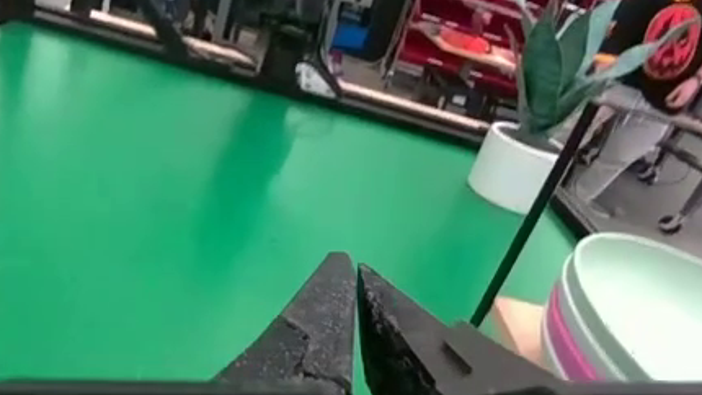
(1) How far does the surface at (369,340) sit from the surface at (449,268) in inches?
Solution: Roughly 14.5 in.
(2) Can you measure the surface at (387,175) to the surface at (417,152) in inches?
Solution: Roughly 4.3 in.
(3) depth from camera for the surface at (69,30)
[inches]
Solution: Roughly 25.0 in.
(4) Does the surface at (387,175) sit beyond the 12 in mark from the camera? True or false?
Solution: True.
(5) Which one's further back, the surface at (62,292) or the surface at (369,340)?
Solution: The surface at (62,292).
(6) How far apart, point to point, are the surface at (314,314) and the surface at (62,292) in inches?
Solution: Roughly 10.1 in.
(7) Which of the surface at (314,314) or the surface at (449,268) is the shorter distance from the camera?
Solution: The surface at (314,314).
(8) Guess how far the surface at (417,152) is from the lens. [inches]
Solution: Roughly 26.5 in.
